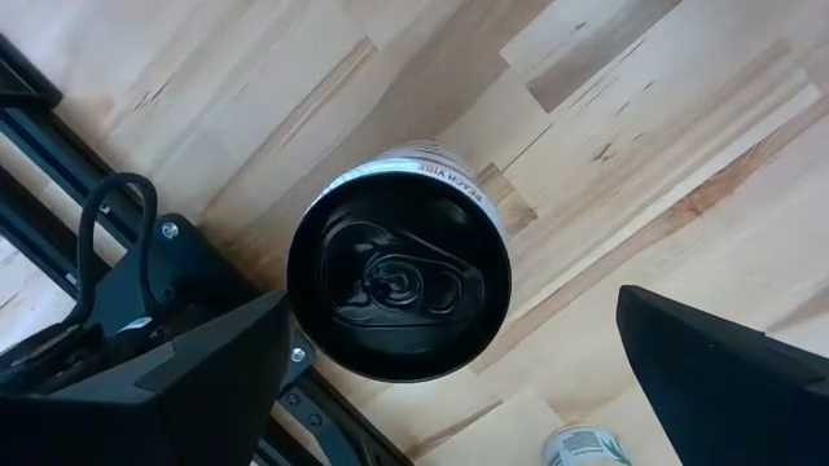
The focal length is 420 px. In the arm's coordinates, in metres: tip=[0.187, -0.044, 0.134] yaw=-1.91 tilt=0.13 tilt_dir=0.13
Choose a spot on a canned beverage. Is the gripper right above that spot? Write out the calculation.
Canned beverage: at (398, 259)
Where the gripper would land: (455, 309)
Gap right in the image ≈ -0.014 m
Gap up in the image ≈ 0.014 m
Image right, in the arm's axes = (cos(yaw), sin(yaw)) = (cos(-1.91), sin(-1.91)) = (-0.333, -0.943)
Image up, in the arm's axes = (-sin(yaw), cos(yaw)) = (0.943, -0.333)
Move = gap right · image right + gap up · image up = -0.014 · (-0.333, -0.943) + 0.014 · (0.943, -0.333) = (0.018, 0.009) m
New position = tip + move = (0.187, -0.044) + (0.018, 0.009) = (0.205, -0.035) m
Length of the move = √(0.018² + 0.009²) = 0.02012 m
Lined up (within 0.02 m)? 0.02012 ≥ 0.02, so no
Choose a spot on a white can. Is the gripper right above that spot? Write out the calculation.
White can: at (583, 445)
Where the gripper would land: (455, 309)
Gap right in the image ≈ 0.089 m
Gap up in the image ≈ -0.152 m
Image right, in the arm's axes = (cos(yaw), sin(yaw)) = (cos(-1.91), sin(-1.91)) = (-0.333, -0.943)
Image up, in the arm's axes = (-sin(yaw), cos(yaw)) = (0.943, -0.333)
Move = gap right · image right + gap up · image up = 0.089 · (-0.333, -0.943) + (-0.152) · (0.943, -0.333) = (-0.173, -0.033) m
New position = tip + move = (0.187, -0.044) + (-0.173, -0.033) = (0.014, -0.077) m
Length of the move = √((-0.173)² + (-0.033)²) = 0.176 m
Lined up (within 0.02 m)? 0.176 ≥ 0.02, so no
